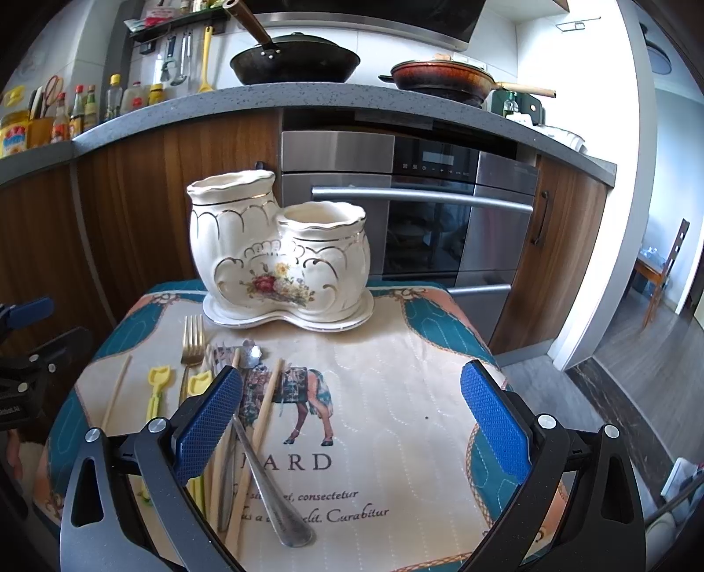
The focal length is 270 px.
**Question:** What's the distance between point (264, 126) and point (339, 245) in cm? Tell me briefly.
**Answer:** Estimated: 31.8 centimetres.

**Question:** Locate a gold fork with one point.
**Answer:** (192, 341)

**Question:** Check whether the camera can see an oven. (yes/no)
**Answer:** yes

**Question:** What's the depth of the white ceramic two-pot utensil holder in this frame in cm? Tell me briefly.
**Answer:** Somewhere near 22.3 centimetres.

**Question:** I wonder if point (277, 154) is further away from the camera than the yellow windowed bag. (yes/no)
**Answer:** I can't find the yellow windowed bag in this picture.

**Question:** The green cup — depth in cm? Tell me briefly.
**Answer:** I can't find the green cup in this picture.

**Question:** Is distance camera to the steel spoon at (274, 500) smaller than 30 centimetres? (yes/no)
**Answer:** yes

